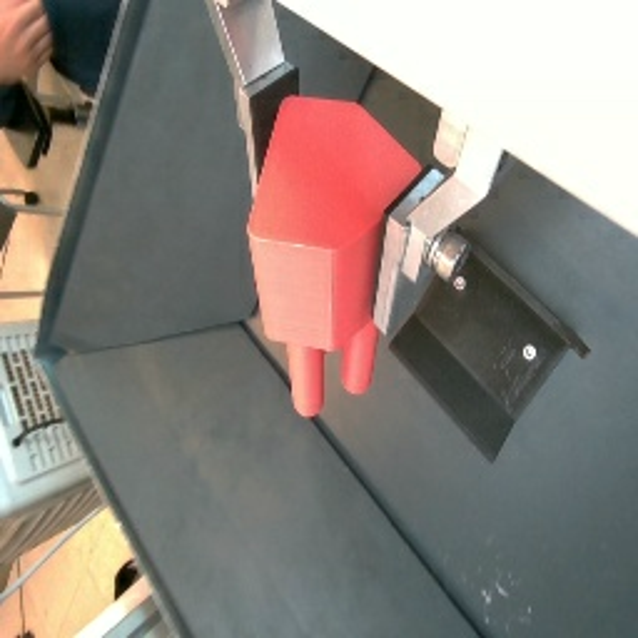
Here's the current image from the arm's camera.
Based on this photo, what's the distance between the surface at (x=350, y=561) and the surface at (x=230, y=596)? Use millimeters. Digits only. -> 122
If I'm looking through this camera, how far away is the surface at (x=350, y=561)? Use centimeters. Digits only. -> 39.8
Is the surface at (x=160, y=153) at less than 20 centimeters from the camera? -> No.
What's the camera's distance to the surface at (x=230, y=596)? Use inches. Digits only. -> 15.1
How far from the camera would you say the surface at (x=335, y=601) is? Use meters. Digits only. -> 0.384
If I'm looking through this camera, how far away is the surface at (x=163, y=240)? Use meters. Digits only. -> 0.437
